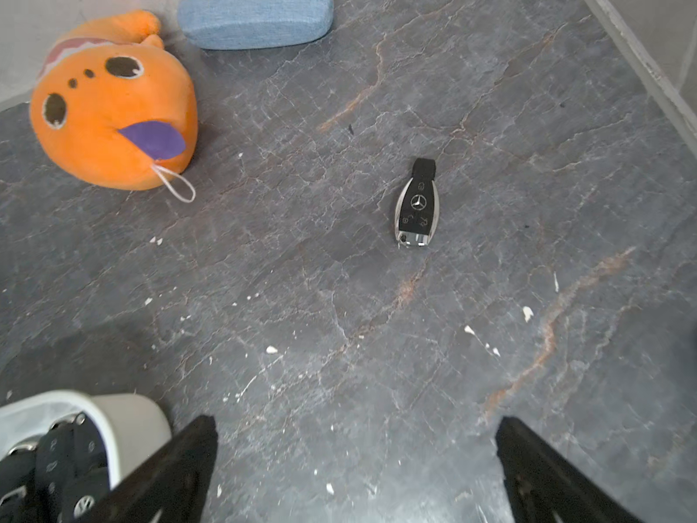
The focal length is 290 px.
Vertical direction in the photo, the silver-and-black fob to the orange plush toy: up.
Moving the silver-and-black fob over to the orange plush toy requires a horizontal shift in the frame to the left.
